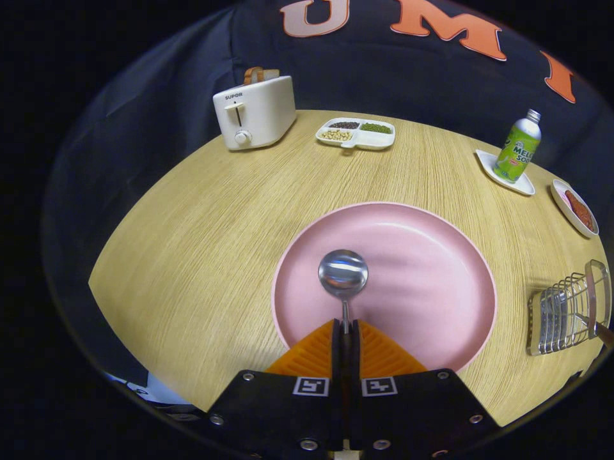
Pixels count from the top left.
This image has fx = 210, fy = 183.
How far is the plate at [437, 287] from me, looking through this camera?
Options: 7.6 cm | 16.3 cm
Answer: 16.3 cm
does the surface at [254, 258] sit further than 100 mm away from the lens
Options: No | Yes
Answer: Yes
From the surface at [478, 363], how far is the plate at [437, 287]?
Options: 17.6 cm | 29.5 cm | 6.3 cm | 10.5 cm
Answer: 10.5 cm
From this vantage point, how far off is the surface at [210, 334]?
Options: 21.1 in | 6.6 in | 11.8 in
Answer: 6.6 in
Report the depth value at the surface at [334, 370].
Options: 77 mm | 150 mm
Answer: 77 mm
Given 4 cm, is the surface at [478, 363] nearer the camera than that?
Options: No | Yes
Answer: No
